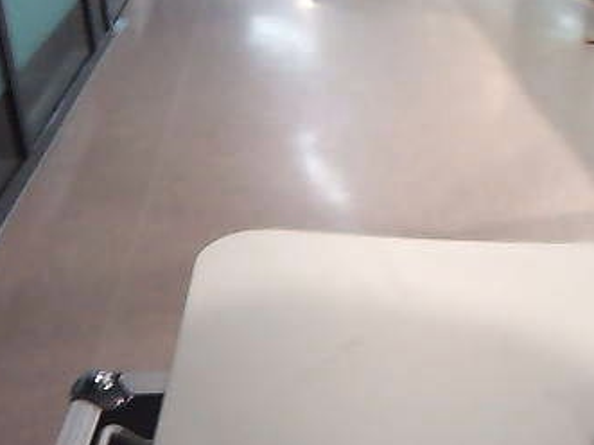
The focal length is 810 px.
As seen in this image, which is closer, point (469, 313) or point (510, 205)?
point (469, 313)

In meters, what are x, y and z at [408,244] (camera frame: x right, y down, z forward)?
(0.082, 0.017, 0.601)

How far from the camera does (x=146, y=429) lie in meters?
0.734

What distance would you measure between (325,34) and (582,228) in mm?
1793

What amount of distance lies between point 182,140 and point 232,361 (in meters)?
2.111

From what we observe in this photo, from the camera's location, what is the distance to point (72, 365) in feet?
5.348

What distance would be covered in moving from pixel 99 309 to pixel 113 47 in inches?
71.52

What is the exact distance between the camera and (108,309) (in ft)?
5.853

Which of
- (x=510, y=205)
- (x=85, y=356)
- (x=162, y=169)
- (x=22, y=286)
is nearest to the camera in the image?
(x=85, y=356)

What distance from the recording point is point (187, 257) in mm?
1956

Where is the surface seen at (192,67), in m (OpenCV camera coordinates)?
(-0.387, -0.586, 3.146)

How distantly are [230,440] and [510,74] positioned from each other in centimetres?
281.8

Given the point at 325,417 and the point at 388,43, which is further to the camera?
the point at 388,43

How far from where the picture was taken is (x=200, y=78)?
3045 mm

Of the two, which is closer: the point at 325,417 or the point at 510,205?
the point at 325,417

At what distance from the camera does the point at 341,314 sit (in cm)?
52.7

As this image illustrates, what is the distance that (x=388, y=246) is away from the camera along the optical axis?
0.599 metres

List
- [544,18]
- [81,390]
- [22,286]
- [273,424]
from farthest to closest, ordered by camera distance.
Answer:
[544,18], [22,286], [81,390], [273,424]

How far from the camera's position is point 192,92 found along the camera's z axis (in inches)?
114.74

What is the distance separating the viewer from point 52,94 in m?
2.710

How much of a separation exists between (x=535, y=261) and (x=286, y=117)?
216.8 cm

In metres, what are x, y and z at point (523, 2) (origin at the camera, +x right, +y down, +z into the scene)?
(1.128, -1.105, 3.967)

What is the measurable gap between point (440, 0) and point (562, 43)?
0.796 m
